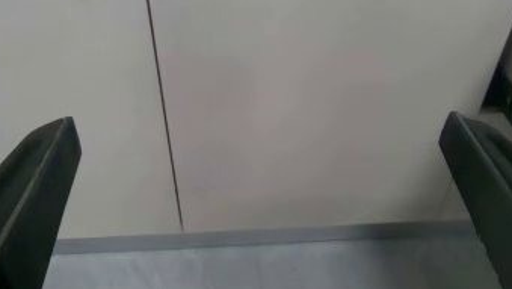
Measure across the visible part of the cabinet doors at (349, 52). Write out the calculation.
Physical span ~ 39.8 cm
Edge pixels: (160, 52), (499, 52)
Span in pixels = 499 - 160 = 339 px
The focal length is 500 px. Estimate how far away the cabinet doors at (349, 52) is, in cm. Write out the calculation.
Distance from the camera = focal length * physical span / span in pixels = 500 * 39.8 / 339 = 58.7 cm
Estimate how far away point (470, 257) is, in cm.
84.8
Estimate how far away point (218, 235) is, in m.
0.844
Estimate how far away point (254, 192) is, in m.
0.732
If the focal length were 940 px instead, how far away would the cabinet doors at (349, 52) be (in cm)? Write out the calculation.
Distance from the camera = focal length * physical span / span in pixels = 940 * 39.8 / 339 = 110.4 cm
